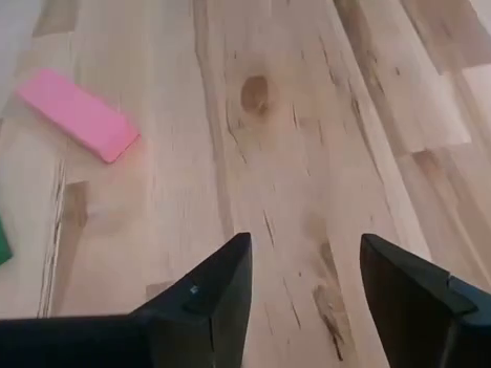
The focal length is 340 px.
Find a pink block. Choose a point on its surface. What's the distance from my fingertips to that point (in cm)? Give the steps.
Where the fingertips would meet: at (315, 246), depth ≈ 10.9 cm
Pink block: at (98, 126), depth ≈ 18.4 cm
Forward = object depth - fingertip depth = 18.4 - 10.9 = 7.5 cm
Right of the fingertips ≈ -11.1 cm
Down from the fingertips ≈ -5.3 cm
Straight-line distance = √(forward² + right² + down²) = √(7.5² + (-11.1)² + (-5.3)²) = 14.4 cm
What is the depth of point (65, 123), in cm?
18.6
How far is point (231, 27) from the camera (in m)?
0.229
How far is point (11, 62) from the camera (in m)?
0.228
